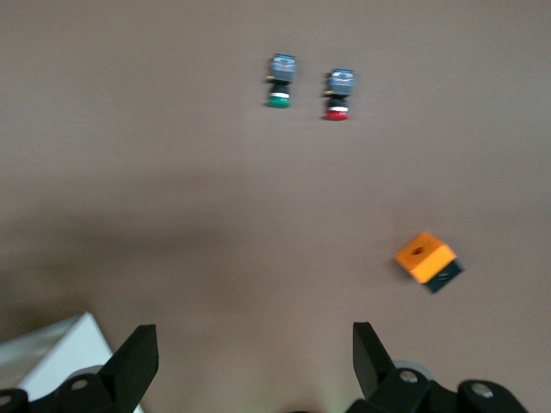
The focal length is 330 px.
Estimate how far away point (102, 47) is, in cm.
53.3
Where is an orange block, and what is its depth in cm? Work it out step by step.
Location: (425, 255)
Edges: (408, 271), (442, 242)
Span in pixels = √((442 - 408)² + (271 - 242)²) = 45 px
True span ≈ 7.8 cm
Depth = focal length × true span / span in pixels = 330 × 7.8 / 45 = 57.2 cm
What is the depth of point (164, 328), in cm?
64.7
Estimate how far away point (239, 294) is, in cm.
64.2
